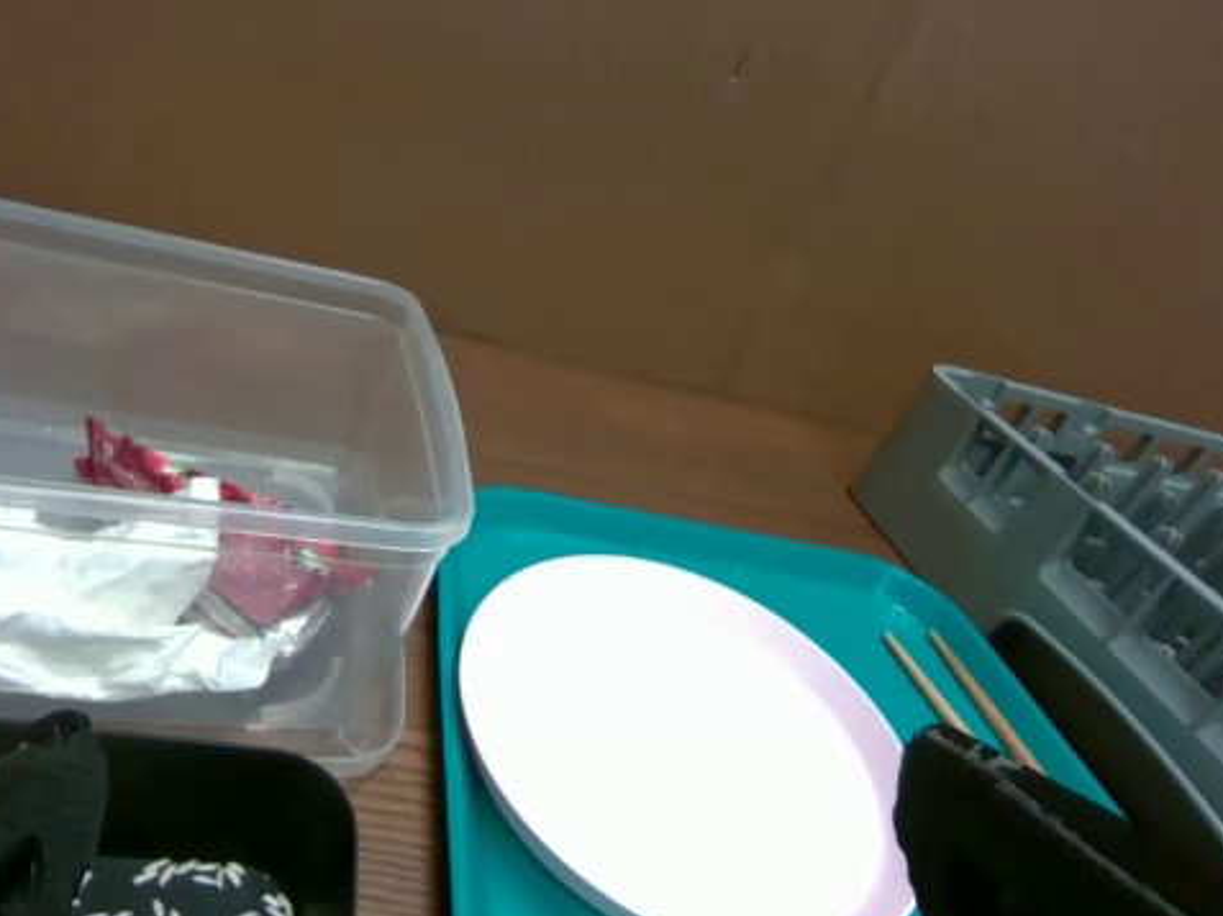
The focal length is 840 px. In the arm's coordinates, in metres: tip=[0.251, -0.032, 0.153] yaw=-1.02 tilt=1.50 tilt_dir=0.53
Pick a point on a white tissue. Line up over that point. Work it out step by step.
White tissue: pixel (3, 604)
Where the gripper would land: below the picture
Gap right in the picture ≈ -0.116 m
Gap up in the picture ≈ 0.126 m
Picture right, in the arm's axes = (cos(yaw), sin(yaw)) = (cos(-1.02), sin(-1.02)) = (0.523, -0.852)
Picture up, in the arm's axes = (-sin(yaw), cos(yaw)) = (0.852, 0.523)
Move = gap right · picture right + gap up · picture up = -0.116 · (0.523, -0.852) + 0.126 · (0.852, 0.523) = (0.047, 0.165) m
New position = tip + move = (0.251, -0.032) + (0.047, 0.165) = (0.298, 0.133) m
Length of the move = √(0.047² + 0.165²) = 0.172 m
Lined up to begin with (within 0.02 m)? 0.172 ≥ 0.02, so no
